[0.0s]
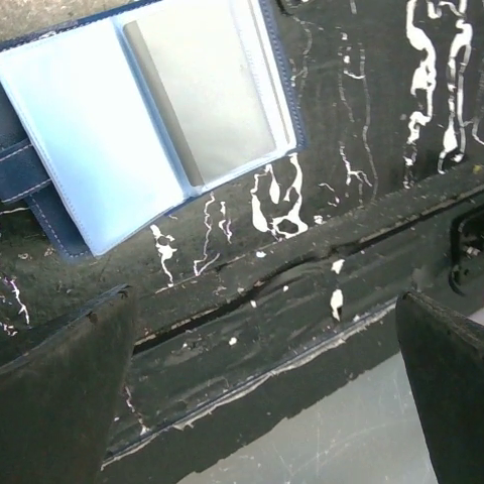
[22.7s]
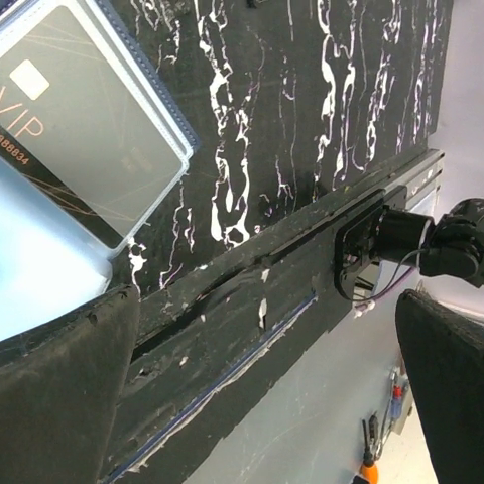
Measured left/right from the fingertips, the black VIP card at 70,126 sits seven centimetres left.
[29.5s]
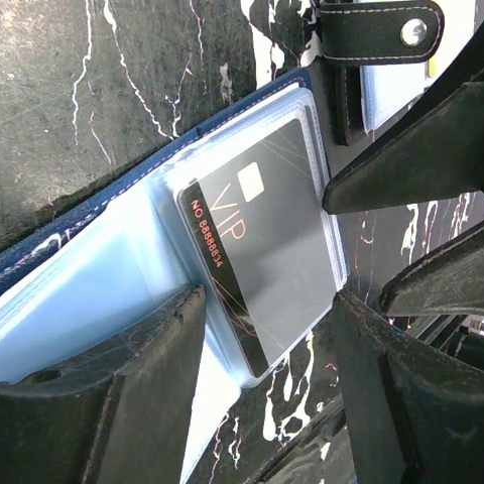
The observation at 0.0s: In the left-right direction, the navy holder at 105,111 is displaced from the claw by eight centimetres left.
